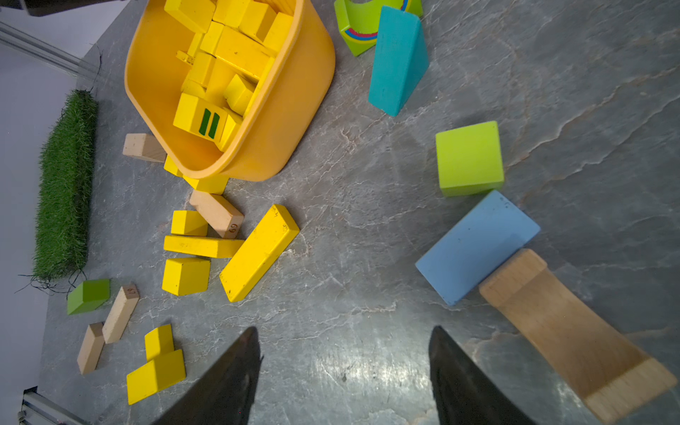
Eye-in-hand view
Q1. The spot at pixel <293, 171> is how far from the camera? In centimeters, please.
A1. 22.1 centimeters

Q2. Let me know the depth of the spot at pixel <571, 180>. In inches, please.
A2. 5.0 inches

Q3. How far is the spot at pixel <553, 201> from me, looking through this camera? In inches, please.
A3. 5.1 inches

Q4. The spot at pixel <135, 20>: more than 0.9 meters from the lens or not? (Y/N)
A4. N

